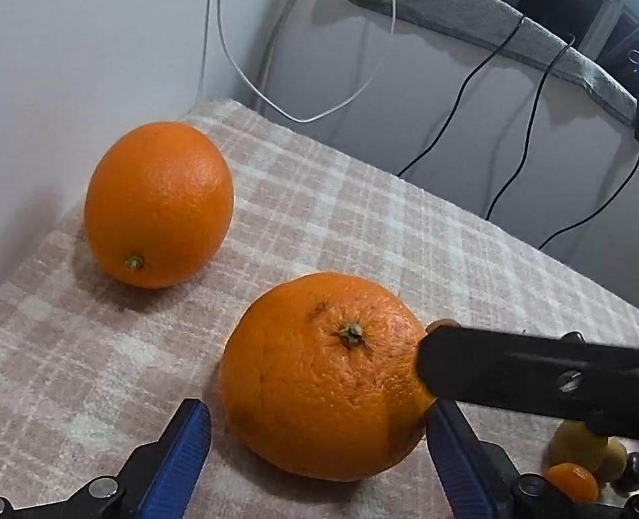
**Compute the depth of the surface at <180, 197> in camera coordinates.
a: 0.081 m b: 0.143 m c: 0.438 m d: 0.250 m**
b: 0.143 m

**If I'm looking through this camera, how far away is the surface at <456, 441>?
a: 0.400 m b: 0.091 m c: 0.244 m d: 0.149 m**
b: 0.091 m

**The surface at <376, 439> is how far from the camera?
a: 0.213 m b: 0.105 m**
b: 0.105 m

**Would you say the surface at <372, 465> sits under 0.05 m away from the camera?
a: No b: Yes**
a: No

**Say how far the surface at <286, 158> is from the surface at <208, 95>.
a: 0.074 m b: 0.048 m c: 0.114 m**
c: 0.114 m

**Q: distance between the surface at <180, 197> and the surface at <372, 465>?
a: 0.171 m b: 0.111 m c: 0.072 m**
b: 0.111 m

